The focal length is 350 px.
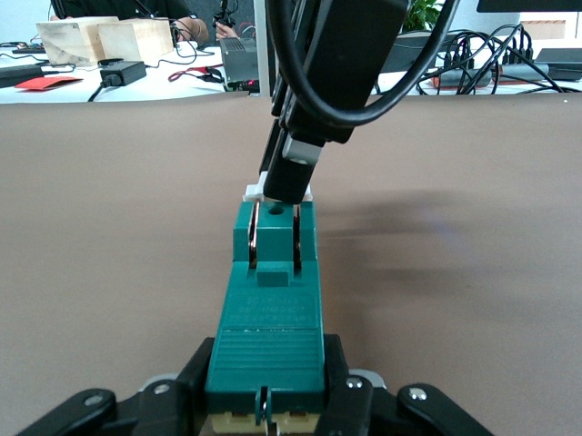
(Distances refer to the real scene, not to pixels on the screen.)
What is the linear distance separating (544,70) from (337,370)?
29.13 inches

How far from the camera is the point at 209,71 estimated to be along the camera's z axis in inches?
24.76

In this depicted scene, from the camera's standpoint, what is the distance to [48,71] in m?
0.813

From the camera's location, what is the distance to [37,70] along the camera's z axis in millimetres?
732

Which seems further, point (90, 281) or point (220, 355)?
point (90, 281)

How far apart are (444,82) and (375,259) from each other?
0.512 m

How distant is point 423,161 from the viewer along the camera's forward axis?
34.8cm

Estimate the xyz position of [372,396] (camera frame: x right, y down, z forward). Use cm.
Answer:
(2.5, 5.5, 10.9)

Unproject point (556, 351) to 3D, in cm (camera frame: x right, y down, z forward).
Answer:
(12.5, 6.1, 16.6)

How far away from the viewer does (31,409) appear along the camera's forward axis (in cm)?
14.7

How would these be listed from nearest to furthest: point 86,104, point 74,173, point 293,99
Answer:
1. point 293,99
2. point 74,173
3. point 86,104

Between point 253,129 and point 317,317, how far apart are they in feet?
1.086

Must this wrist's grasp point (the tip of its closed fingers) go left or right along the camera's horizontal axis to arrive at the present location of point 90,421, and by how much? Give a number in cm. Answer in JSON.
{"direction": "left", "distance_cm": 4.7}

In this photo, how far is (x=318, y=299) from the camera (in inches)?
6.01

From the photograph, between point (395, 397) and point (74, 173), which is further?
point (74, 173)

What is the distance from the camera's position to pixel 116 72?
0.662m

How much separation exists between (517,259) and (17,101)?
0.748m

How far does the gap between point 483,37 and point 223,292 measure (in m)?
0.638

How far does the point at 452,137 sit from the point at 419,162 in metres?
0.088

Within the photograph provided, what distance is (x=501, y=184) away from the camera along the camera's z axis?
30.4 cm

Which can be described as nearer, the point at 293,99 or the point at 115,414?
the point at 115,414

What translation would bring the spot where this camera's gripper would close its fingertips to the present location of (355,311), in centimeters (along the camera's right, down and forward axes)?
(4.3, -1.4, 2.4)

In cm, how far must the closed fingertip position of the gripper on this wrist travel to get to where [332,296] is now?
5.1

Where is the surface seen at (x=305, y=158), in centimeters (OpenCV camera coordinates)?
(0.6, -3.1, 17.4)

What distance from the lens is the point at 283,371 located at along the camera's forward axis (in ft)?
0.410

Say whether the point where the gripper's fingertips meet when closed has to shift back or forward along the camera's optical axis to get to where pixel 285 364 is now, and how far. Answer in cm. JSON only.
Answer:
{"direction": "back", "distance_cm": 3.7}

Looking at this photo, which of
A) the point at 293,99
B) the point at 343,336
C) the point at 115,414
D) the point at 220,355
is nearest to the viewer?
the point at 115,414
